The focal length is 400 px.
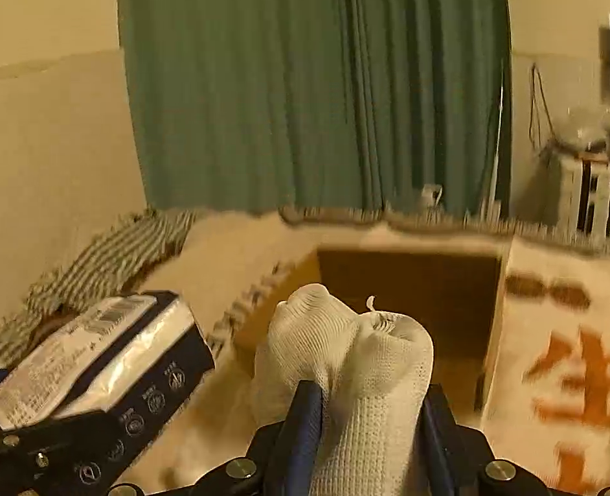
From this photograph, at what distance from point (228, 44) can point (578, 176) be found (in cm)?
155.6

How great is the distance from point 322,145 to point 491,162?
95.8 centimetres

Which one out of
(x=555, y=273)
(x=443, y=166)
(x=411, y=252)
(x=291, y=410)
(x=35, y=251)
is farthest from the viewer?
(x=443, y=166)

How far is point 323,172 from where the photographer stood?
2.074 m

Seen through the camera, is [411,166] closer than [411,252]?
No

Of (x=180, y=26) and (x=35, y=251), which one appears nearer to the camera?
(x=35, y=251)

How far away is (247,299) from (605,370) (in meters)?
0.497

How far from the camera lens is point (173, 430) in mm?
394

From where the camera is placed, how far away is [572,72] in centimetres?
161.9

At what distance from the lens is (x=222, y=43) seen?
131.5cm

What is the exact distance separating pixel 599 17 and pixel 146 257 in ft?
7.538

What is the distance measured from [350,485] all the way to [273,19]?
1.811 m

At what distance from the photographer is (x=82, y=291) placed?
2.432 feet

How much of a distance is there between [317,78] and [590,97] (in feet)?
4.733

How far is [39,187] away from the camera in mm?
757

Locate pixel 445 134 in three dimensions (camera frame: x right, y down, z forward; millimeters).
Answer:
(788, -671, 2146)

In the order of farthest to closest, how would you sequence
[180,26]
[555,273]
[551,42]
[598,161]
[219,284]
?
[551,42] → [598,161] → [180,26] → [219,284] → [555,273]

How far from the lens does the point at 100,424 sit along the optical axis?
0.439ft

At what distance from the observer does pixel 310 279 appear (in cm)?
46.7

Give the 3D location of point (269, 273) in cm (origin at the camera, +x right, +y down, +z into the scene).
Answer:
(-5.9, 4.2, 66.0)

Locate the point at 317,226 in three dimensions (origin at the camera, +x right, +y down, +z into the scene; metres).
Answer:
(0.024, -0.042, 0.790)

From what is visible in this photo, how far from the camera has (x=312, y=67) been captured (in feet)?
6.172

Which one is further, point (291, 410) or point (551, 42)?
point (551, 42)
